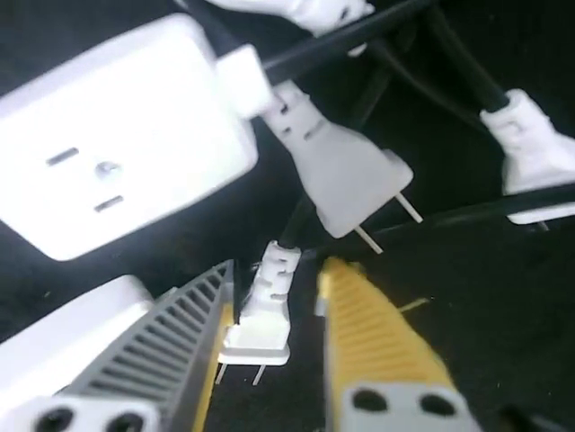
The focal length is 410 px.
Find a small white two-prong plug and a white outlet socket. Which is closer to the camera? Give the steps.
Small white two-prong plug: pixel (263, 314), depth: about 12.2 cm
White outlet socket: pixel (116, 135), depth: about 7.4 cm
Comparison: 7.4 < 12.2
Closer to the camera: white outlet socket
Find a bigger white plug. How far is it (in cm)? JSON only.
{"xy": [346, 179], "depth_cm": 9.4}
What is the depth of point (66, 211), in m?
0.082
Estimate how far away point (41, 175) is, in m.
0.076
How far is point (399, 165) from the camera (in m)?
0.094
